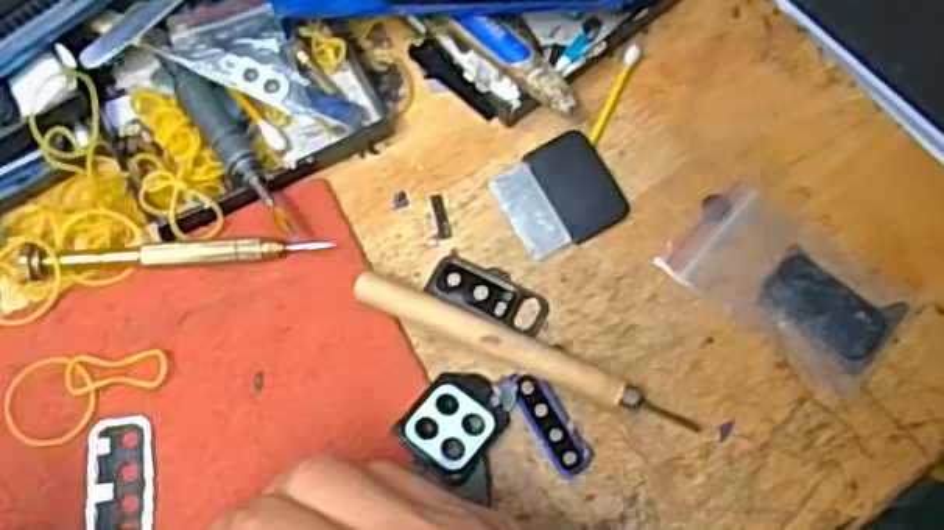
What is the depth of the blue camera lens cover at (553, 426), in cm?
32.9
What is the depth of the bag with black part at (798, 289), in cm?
34.5
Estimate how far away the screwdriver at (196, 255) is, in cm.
34.1
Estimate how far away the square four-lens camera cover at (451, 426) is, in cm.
32.5
